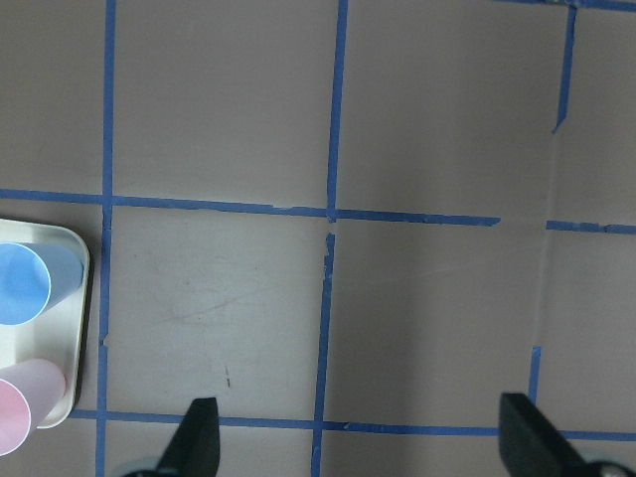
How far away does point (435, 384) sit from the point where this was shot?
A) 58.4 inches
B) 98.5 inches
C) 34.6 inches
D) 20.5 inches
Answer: D) 20.5 inches
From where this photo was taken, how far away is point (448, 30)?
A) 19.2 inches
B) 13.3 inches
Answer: A) 19.2 inches
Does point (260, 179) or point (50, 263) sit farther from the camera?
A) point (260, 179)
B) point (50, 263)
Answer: A) point (260, 179)
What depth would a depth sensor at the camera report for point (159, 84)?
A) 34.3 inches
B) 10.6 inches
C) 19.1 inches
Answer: C) 19.1 inches
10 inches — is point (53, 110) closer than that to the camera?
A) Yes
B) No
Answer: B) No
